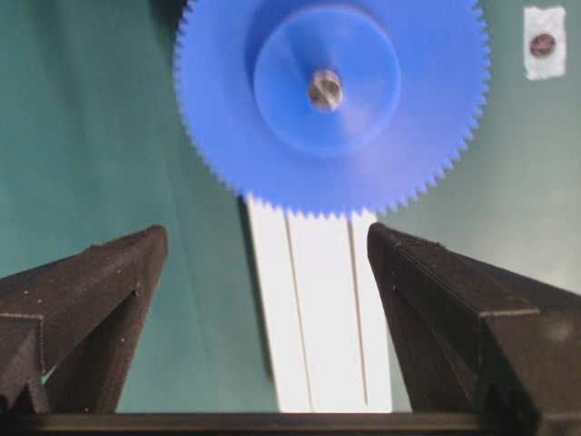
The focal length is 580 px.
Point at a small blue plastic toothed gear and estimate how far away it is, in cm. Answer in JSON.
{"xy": [323, 106], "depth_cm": 19.3}
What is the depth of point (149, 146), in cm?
28.6
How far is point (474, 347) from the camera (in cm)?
9.1
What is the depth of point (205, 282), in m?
0.31
